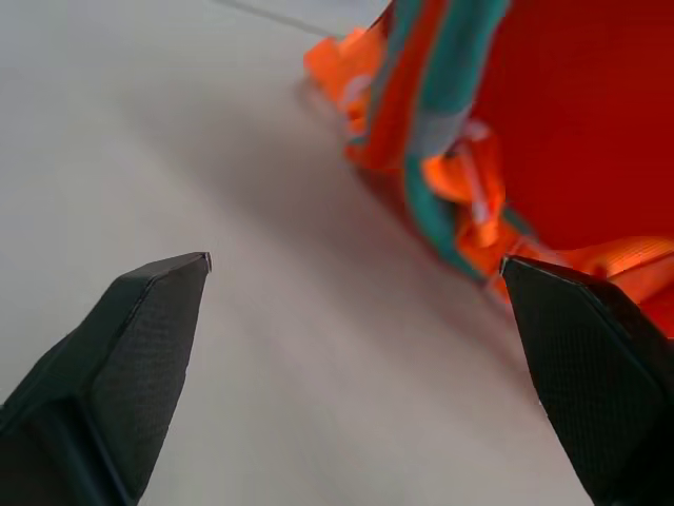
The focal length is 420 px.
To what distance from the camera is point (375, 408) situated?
156mm

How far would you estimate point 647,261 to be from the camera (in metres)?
0.162

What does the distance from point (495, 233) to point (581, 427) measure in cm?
13.7

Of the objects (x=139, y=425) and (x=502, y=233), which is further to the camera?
(x=502, y=233)

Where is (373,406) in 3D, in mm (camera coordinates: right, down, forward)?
(16, 58, 156)

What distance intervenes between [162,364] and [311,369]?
0.313 ft

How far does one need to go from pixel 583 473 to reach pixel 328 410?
0.096 m

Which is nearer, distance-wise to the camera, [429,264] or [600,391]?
[600,391]

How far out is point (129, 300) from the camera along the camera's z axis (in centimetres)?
6.7

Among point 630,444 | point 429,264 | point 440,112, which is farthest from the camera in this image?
point 429,264

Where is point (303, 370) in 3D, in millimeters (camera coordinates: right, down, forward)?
(-11, 46, 161)

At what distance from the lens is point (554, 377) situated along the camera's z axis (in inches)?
3.10

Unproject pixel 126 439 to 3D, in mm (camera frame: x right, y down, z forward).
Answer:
(-31, 28, 62)

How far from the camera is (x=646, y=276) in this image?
0.164 meters

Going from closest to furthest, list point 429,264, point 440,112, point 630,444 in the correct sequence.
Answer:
point 630,444, point 440,112, point 429,264

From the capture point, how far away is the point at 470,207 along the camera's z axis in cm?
19.1

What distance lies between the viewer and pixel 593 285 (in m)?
0.072

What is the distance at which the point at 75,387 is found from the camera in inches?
2.14

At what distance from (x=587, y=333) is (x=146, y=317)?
0.073m

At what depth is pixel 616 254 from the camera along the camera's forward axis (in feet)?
0.549

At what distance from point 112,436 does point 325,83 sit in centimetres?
26.2

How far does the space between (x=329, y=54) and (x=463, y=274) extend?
172mm

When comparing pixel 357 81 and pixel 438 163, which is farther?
pixel 357 81
